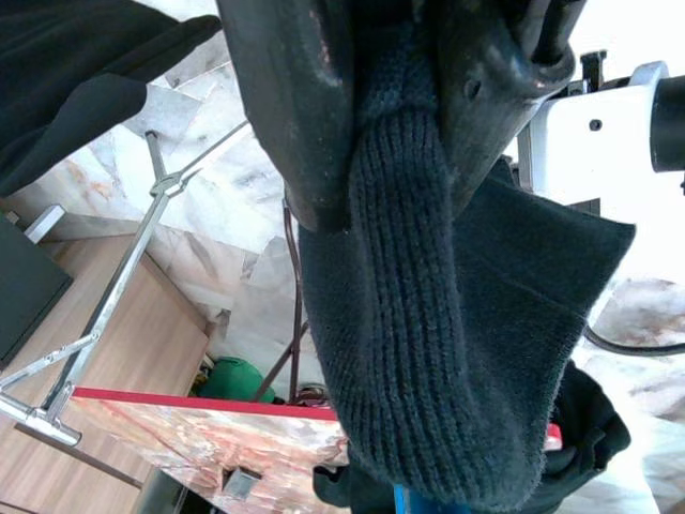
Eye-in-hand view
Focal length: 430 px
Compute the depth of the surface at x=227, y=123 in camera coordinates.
1.062m
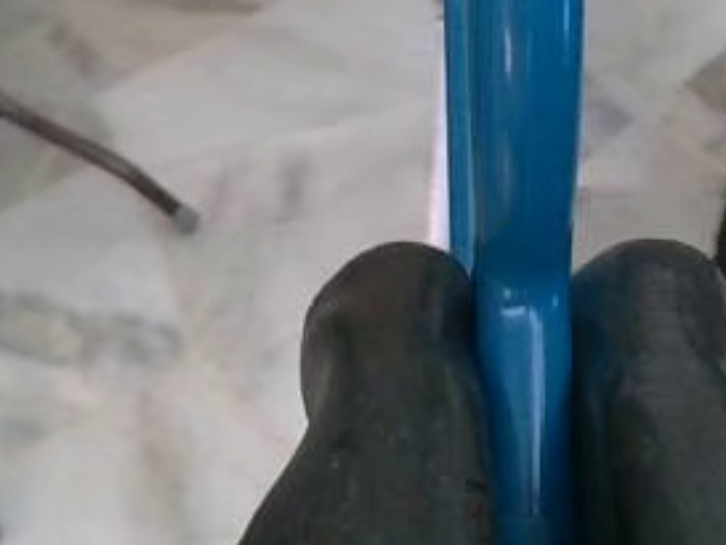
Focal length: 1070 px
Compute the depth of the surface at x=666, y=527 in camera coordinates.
0.062m
